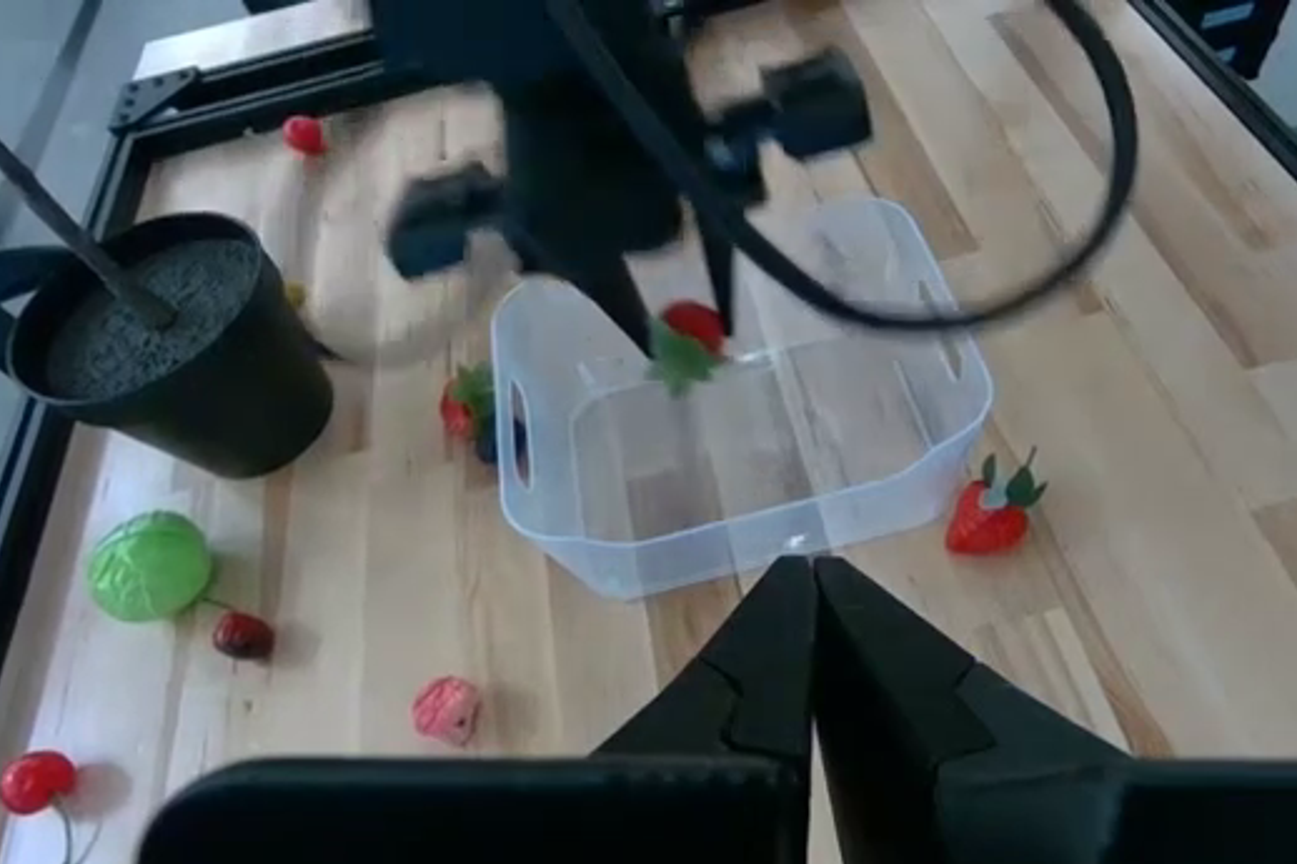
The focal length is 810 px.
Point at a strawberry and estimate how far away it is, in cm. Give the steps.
Pixel: (997, 502)
Edge pixels: (965, 488), (1028, 514)
Span in the image = √((1028 − 965)² + (514 − 488)²) = 68 px
Physical span ≈ 2.9 cm
Distance from the camera = focal length × physical span / span in the image = 810 × 2.9 / 68 = 34.5 cm
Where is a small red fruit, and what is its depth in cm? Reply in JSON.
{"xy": [246, 637], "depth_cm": 36.3}
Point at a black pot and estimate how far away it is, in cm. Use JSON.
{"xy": [234, 411], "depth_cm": 38.5}
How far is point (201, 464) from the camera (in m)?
0.41
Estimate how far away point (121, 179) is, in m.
0.58
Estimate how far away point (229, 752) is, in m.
0.35
